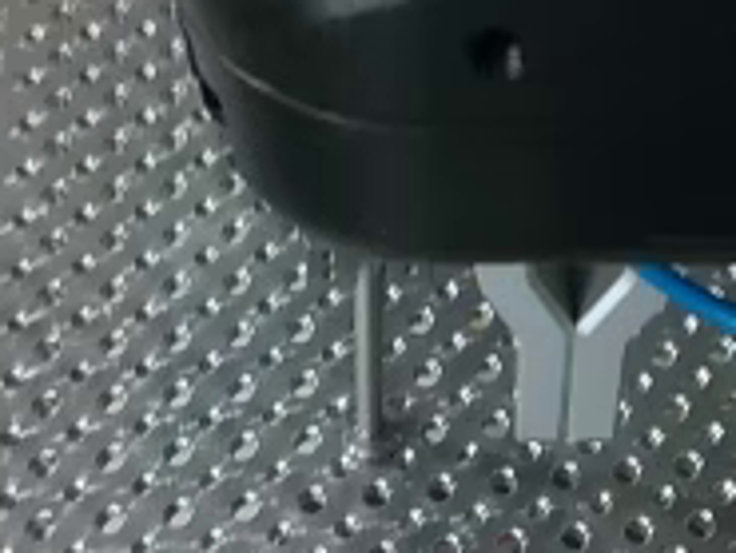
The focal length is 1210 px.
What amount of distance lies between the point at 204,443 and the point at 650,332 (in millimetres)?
151

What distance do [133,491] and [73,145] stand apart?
134 millimetres

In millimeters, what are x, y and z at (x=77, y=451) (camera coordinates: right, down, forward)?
(-90, 55, 383)

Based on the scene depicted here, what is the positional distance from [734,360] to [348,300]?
13.1cm

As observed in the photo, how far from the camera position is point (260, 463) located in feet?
1.244

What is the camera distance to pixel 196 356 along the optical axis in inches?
15.69

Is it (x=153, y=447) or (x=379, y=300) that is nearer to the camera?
(x=379, y=300)

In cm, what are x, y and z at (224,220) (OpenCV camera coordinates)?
(-4.9, -1.9, 42.5)

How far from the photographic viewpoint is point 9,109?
450mm

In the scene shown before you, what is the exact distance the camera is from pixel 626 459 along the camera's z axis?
0.378 m

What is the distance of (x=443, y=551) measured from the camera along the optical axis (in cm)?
36.7

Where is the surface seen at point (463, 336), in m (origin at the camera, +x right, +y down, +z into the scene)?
(0.032, 0.020, 0.401)

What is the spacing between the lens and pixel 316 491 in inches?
14.80

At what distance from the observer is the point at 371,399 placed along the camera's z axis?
1.162 ft

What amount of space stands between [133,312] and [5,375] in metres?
0.044

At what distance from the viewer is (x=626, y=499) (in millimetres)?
371

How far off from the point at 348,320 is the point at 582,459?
0.091m

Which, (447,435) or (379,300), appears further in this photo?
(447,435)

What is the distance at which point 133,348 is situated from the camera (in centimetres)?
40.0

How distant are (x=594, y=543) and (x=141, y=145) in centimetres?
21.1
